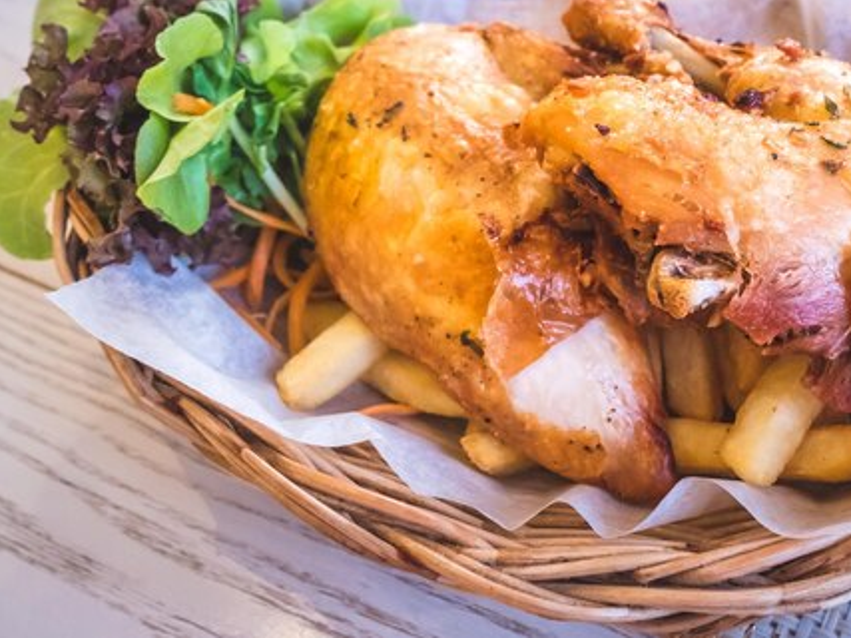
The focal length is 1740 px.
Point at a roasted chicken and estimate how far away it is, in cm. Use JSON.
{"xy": [628, 218], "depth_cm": 38.5}
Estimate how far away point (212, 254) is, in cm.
45.9
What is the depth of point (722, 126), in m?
0.395
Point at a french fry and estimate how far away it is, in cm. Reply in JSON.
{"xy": [802, 467], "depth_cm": 40.8}
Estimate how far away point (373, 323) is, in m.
0.429
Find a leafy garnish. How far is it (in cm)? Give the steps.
Location: (14, 182)
Edges: (2, 98), (24, 258)
Size in the image = √((24 − 2)² + (258 − 98)²) = 162 px
True size ≈ 4.3 cm
Distance = focal length × true size / size in the image = 1740 × 4.3 / 162 = 46.2 cm
